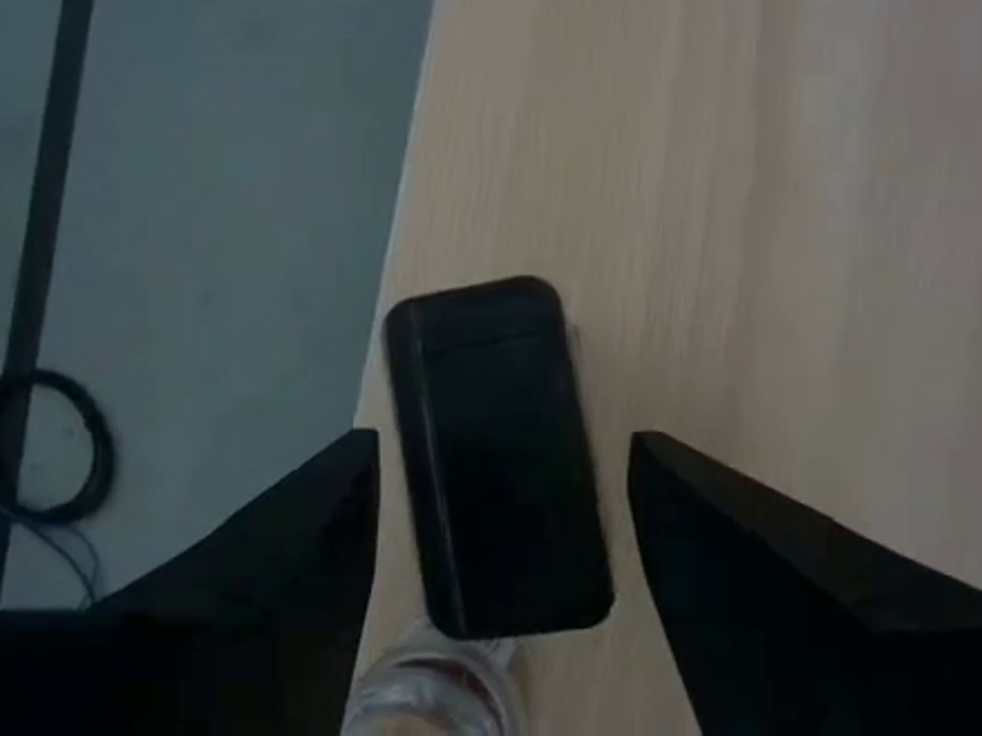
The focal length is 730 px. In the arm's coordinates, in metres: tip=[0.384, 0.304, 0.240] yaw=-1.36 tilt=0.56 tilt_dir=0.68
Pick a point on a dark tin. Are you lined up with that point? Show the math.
Dark tin: pixel (497, 457)
Where the gripper would land: (514, 466)
Error right in the picture ~ -0.003 m
Error up in the picture ~ 0.002 m
Picture right, in the arm's axes = (cos(yaw), sin(yaw)) = (cos(-1.36), sin(-1.36)) = (0.209, -0.978)
Picture up, in the arm's axes = (-sin(yaw), cos(yaw)) = (0.978, 0.209)
Move = error right * picture right + error up * picture up = -0.003 * (0.209, -0.978) + 0.002 * (0.978, 0.209) = (0.001, 0.003) m
Goal = tip + move = (0.384, 0.304) + (0.001, 0.003) = (0.385, 0.307) m
Length of the move = sqrt(0.001**2 + 0.003**2) = 0.003 m
Lined up (within 0.02 m)? 0.003 < 0.02, so yes
